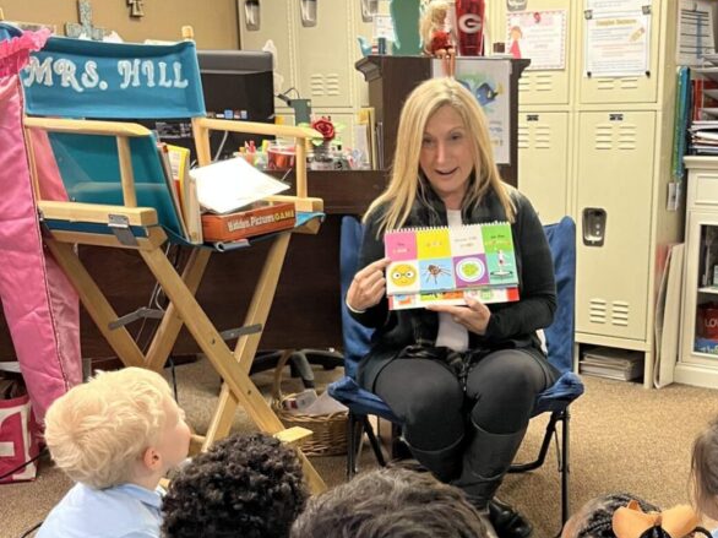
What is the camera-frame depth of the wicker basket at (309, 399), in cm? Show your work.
Edge pixels: (308, 349), (308, 457)
Physical span parallel to the image plane ≈ 35.0 cm
Apparent span = 457 - 349 = 108 px
Focal length ≈ 990 px
Depth = focal length × physical span / apparent span = 990 × 35.0 / 108 = 320.8 cm
